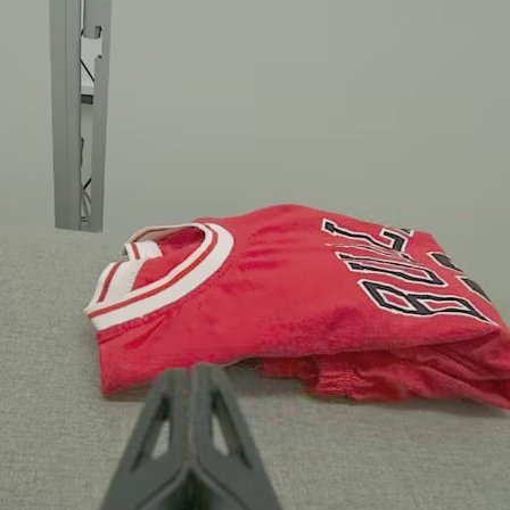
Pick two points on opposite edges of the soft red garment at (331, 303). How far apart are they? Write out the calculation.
True size ≈ 22.2 cm
Edge pixels: (94, 295), (495, 310)
Apparent size = √((495 − 94)² + (310 − 295)²) = 401 px
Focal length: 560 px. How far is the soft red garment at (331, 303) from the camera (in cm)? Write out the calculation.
Distance = focal length × true size / apparent size = 560 × 22.2 / 401 = 31.0 cm
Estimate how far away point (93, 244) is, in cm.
46.6
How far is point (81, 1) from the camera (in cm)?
66.8
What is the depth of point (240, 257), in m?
0.326
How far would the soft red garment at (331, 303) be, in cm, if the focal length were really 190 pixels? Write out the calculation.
Distance = focal length × true size / apparent size = 190 × 22.2 / 401 = 10.5 cm
